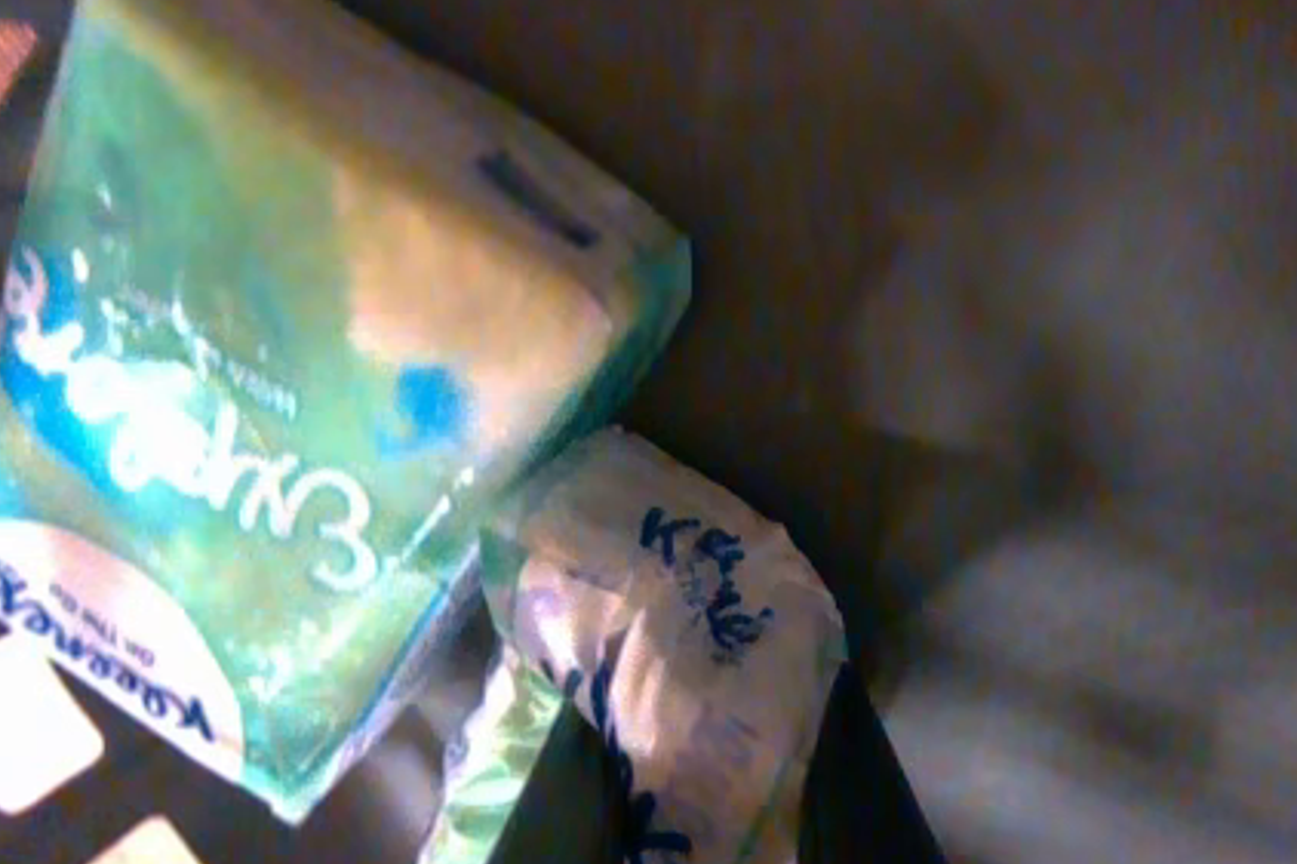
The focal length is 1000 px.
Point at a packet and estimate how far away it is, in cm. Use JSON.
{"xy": [345, 293], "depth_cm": 7.9}
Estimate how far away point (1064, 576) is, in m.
0.09
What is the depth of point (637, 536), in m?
0.08
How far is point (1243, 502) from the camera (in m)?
0.09
